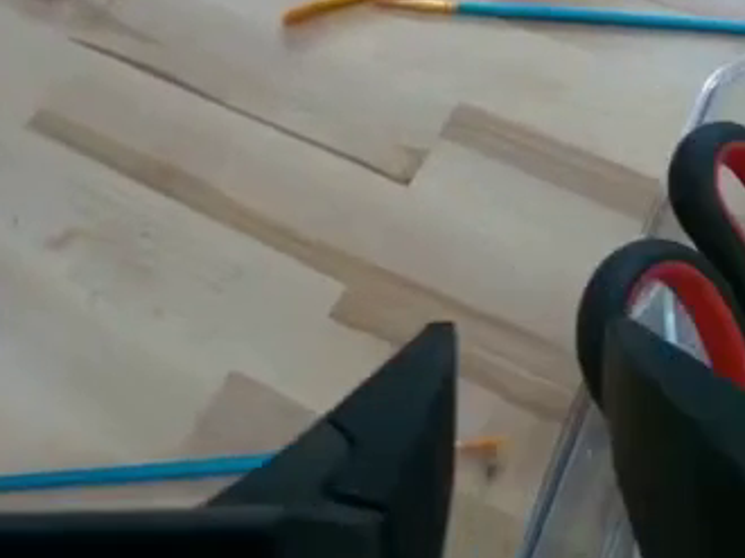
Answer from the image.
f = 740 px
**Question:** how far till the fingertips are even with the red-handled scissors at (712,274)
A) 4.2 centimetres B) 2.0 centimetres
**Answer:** A

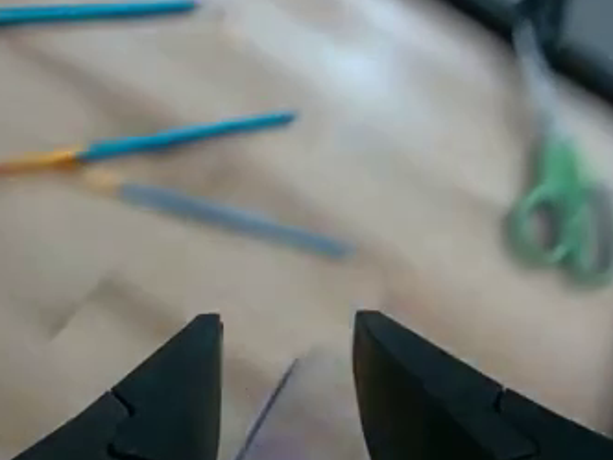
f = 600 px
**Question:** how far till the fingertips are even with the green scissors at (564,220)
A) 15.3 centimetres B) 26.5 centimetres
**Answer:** B

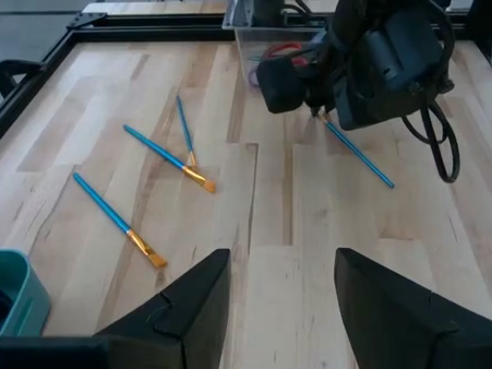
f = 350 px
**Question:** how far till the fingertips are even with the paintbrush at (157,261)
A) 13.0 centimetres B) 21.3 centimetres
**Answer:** B

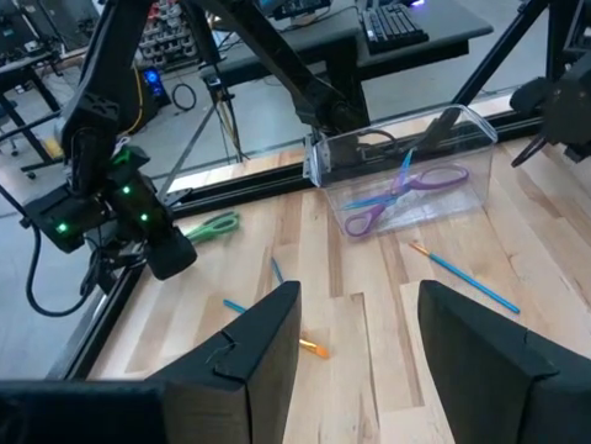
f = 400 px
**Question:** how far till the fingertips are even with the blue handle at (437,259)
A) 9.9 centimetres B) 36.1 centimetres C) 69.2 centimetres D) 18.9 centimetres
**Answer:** B

